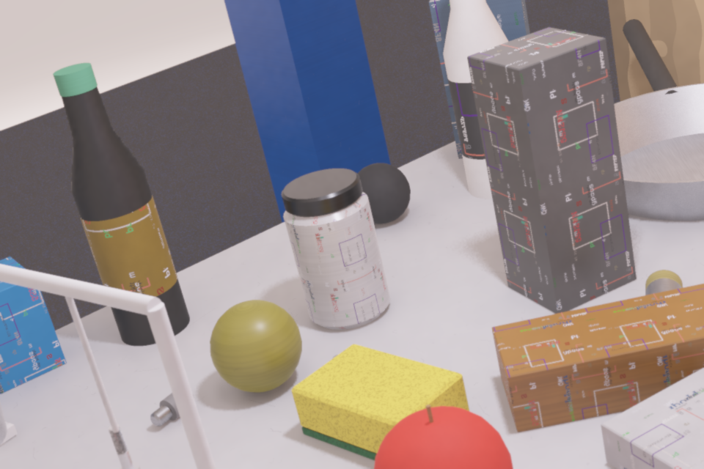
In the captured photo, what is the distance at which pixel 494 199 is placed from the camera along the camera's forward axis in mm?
851

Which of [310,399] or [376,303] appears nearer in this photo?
[310,399]

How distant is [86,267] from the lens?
3.449 metres

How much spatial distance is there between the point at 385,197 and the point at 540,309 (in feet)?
0.753

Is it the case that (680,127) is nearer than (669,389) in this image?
No

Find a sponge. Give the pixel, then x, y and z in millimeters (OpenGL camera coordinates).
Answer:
(370, 397), at (12, -103, -709)

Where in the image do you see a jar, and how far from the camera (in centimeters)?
(336, 248), 84.5 centimeters

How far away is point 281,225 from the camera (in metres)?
1.106

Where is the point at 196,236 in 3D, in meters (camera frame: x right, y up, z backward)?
(-0.484, -0.006, -3.492)

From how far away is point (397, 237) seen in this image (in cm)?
102.0

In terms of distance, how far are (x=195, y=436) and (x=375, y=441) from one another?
21.4 centimetres

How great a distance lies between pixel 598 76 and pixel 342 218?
211 mm

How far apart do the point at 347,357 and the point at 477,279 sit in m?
0.187

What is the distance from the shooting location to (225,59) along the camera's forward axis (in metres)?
5.583

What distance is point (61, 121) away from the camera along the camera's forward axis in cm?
516.7

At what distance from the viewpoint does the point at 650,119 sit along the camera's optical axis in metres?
1.086

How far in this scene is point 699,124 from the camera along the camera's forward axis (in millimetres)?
1080

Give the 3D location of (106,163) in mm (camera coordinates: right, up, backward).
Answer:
(-191, 56, -874)

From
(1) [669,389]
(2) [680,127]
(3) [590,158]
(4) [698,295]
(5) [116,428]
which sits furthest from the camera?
(2) [680,127]
